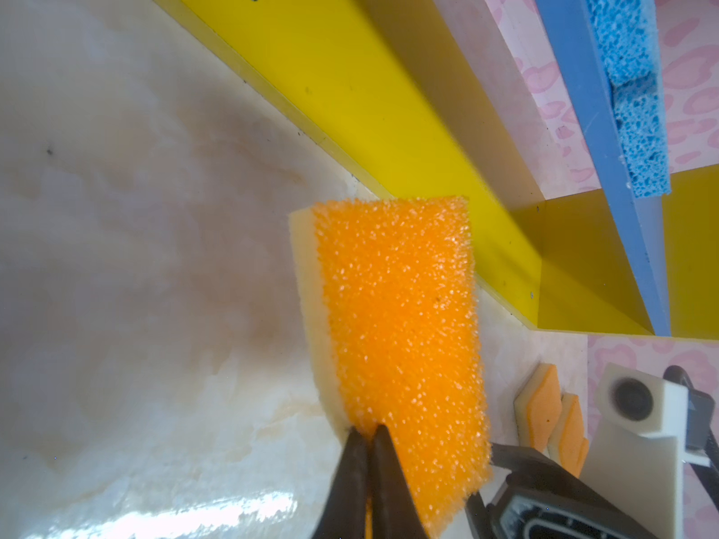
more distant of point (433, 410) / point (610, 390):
Point (610, 390)
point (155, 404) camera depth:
5.3 in
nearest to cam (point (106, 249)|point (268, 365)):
Point (106, 249)
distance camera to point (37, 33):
4.5 in
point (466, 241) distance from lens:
4.8 in
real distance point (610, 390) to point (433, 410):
5.6 in
